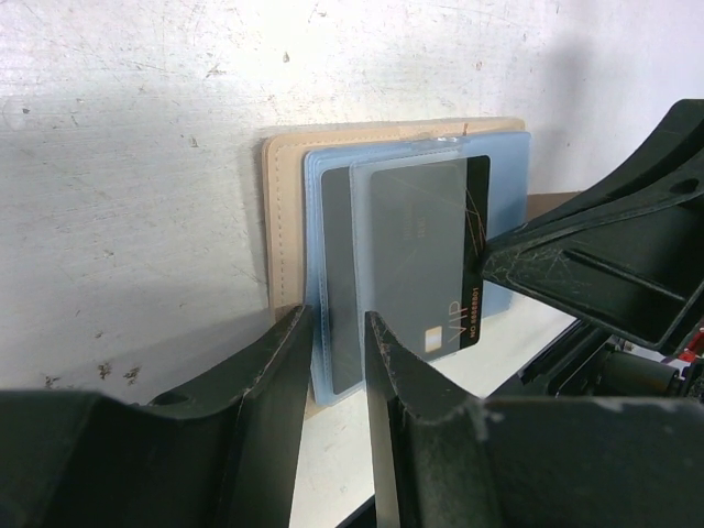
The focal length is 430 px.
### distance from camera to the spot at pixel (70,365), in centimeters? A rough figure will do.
Depth: 11 cm.

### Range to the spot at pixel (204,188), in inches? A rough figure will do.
Maybe 5 in.

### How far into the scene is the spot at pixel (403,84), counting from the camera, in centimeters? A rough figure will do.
It's roughly 16 cm from the lens.

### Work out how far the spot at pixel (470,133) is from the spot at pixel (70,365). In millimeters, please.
They're about 174 mm apart.

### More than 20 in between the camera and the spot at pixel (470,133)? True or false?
False.

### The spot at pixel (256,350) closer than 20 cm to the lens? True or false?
True.

